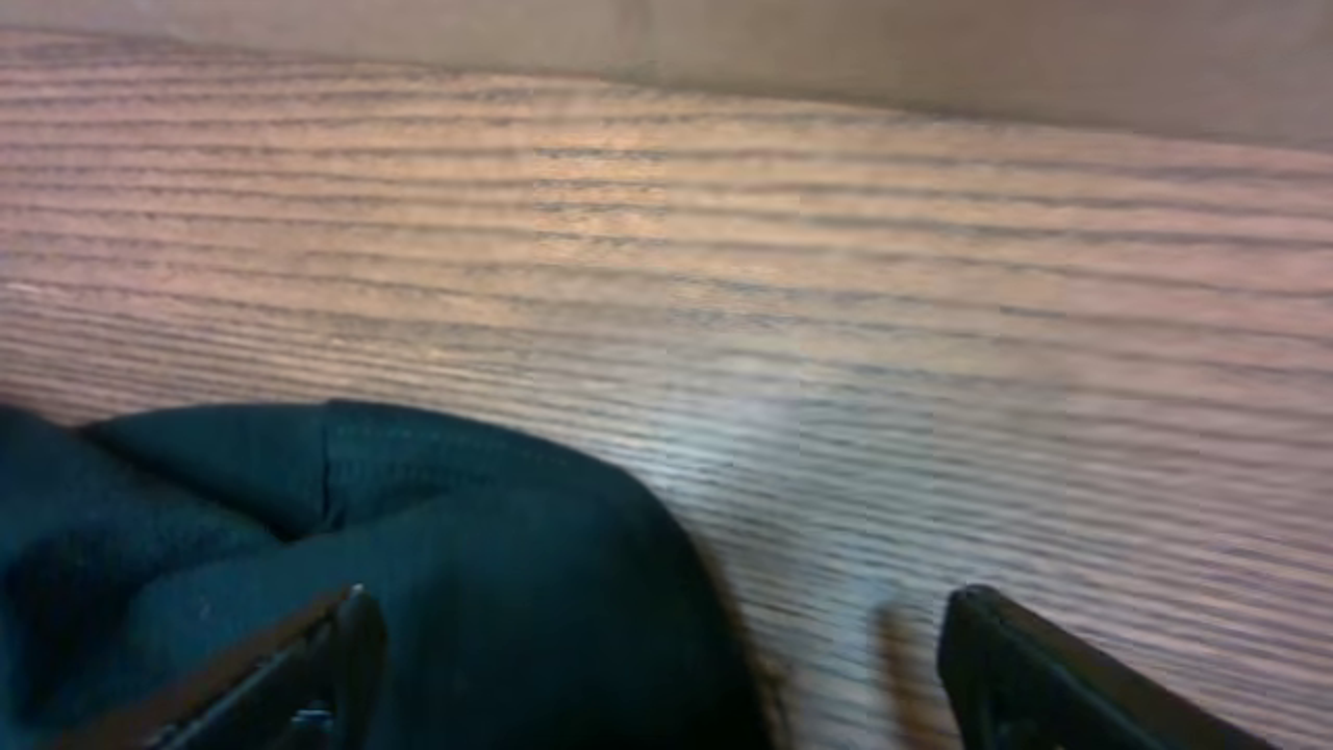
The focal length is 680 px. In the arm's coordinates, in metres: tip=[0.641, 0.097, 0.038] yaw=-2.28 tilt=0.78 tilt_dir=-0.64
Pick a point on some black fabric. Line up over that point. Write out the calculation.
Black fabric: at (192, 517)
Spot straight below the gripper: (673, 619)
Error right in the picture ≈ -0.091 m
Error up in the picture ≈ 0.018 m
Picture right, in the arm's axes = (cos(yaw), sin(yaw)) = (cos(-2.28), sin(-2.28)) = (-0.651, -0.759)
Picture up, in the arm's axes = (-sin(yaw), cos(yaw)) = (0.759, -0.651)
Move = error right · picture right + error up · picture up = -0.091 · (-0.651, -0.759) + 0.018 · (0.759, -0.651) = (0.073, 0.057) m
Target = tip + move = (0.641, 0.097) + (0.073, 0.057) = (0.714, 0.154) m
Distance to move = √(0.073² + 0.057²) = 0.093 m
Lined up before the move (within 0.02 m)? 0.093 ≥ 0.02, so no
